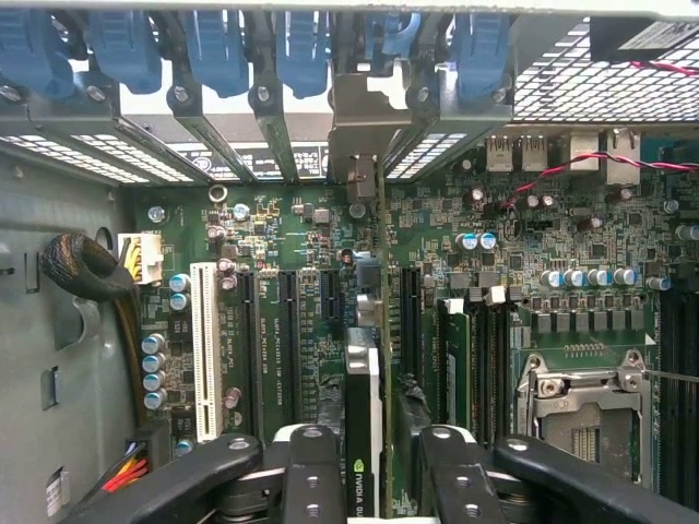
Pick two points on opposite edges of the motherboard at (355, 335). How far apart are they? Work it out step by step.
Actual size ~ 27.1 cm
Edge pixels: (144, 357), (659, 305)
Apparent size = sqrt((659 - 144)**2 + (357 - 305)**2) = 518 px
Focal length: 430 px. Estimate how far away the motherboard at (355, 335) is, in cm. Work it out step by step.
Depth = focal length * actual size / apparent size = 430 * 27.1 / 518 = 22.5 cm
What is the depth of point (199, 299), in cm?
20.6
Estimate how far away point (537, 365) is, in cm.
22.8
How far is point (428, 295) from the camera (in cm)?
22.3
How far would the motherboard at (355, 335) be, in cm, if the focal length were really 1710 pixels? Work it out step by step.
Depth = focal length * actual size / apparent size = 1710 * 27.1 / 518 = 89.5 cm
